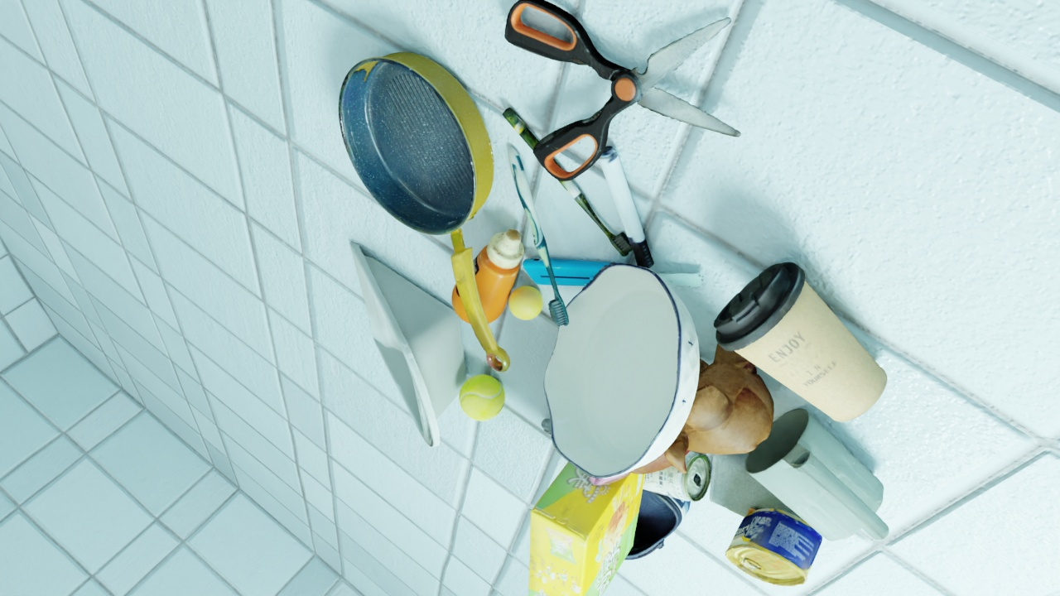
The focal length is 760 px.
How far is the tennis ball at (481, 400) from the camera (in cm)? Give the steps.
Edge pixels: (481, 374), (481, 421)
Real size across the line of sight ~ 6.7 cm
Size in the image = 421 - 374 = 47 px
Distance = focal length * real size / size in the image = 760 * 6.7 / 47 = 108.3 cm
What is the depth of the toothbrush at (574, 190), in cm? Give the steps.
Edge pixels: (506, 107), (630, 253)
Real size across the line of sight ~ 18.7 cm
Size in the image = sqrt((630 - 506)**2 + (253 - 107)**2) = 192 px
Distance = focal length * real size / size in the image = 760 * 18.7 / 192 = 74.0 cm
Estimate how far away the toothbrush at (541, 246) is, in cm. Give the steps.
Edge pixels: (508, 145), (563, 325)
Real size across the line of sight ~ 19.2 cm
Size in the image = sqrt((563 - 508)**2 + (325 - 145)**2) = 188 px
Distance = focal length * real size / size in the image = 760 * 19.2 / 188 = 77.6 cm
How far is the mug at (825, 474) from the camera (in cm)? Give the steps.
Edge pixels: (769, 433), (884, 538)
Real size across the line of sight ~ 14.8 cm
Size in the image = sqrt((884 - 769)**2 + (538 - 433)**2) = 156 px
Distance = focal length * real size / size in the image = 760 * 14.8 / 156 = 72.1 cm
